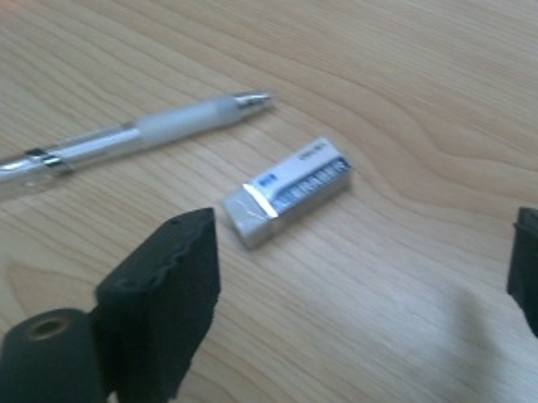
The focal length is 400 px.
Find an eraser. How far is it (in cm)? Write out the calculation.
Location: (299, 184)
Endpoints: (234, 225), (342, 154)
Apparent size = sqrt((342 - 234)^2 + (225 - 154)^2) = 129 px
True size ≈ 4.3 cm
Depth = focal length * true size / apparent size = 400 * 4.3 / 129 = 13.3 cm
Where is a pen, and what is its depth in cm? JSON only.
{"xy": [19, 175], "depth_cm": 14.8}
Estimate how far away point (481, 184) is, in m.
0.143
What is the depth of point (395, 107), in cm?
16.2
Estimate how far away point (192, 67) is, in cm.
18.2
